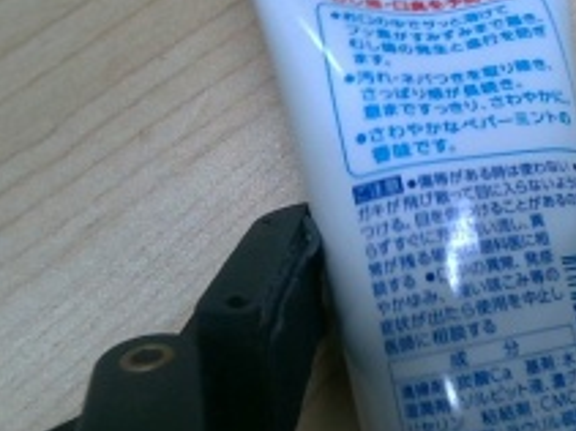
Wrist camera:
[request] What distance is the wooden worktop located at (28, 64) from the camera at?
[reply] 12 centimetres.
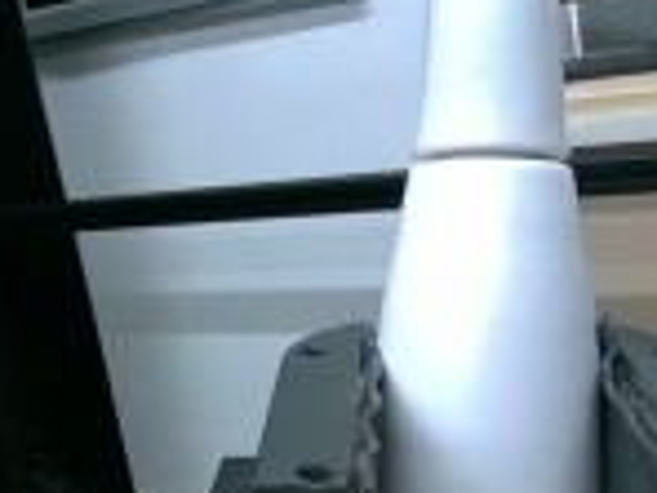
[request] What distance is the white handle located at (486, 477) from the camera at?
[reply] 9 centimetres.
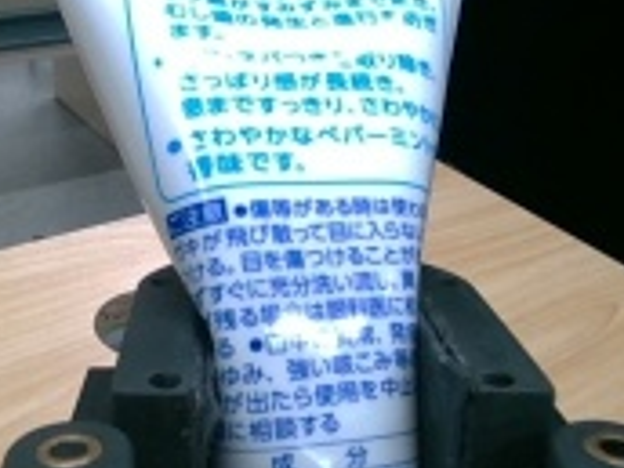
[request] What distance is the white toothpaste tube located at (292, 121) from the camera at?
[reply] 9 centimetres.
